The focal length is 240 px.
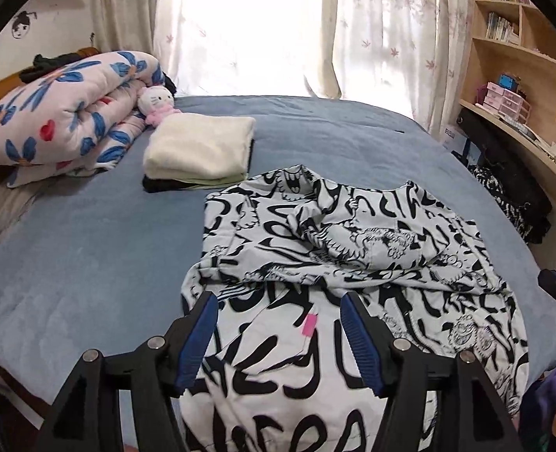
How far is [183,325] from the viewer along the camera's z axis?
0.084 metres

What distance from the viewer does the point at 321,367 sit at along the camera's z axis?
0.810 ft

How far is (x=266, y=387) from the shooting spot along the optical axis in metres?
0.210

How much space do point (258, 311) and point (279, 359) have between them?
7.6 cm

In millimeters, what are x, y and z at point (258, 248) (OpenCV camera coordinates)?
(-29, 34, 357)

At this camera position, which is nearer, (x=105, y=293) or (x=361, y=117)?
(x=105, y=293)

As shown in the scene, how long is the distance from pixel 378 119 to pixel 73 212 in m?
1.265

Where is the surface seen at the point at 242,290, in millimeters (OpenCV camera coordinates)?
(-51, 93, 338)

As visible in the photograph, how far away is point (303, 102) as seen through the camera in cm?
112.0

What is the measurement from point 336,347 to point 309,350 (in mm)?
35

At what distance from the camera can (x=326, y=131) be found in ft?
2.706

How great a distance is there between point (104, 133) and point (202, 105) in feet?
1.935

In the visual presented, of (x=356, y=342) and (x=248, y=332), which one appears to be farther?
(x=248, y=332)

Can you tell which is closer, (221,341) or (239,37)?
(221,341)

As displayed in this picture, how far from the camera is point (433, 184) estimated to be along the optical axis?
632 millimetres

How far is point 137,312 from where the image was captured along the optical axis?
29.3 cm

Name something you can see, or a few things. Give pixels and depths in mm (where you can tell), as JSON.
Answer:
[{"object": "blue bed", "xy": [316, 135], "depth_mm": 791}, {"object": "floral quilt", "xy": [63, 108]}, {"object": "printed garment", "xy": [355, 252], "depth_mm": 352}, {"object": "cat plush", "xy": [157, 102], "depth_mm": 765}]

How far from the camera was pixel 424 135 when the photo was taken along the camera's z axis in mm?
954
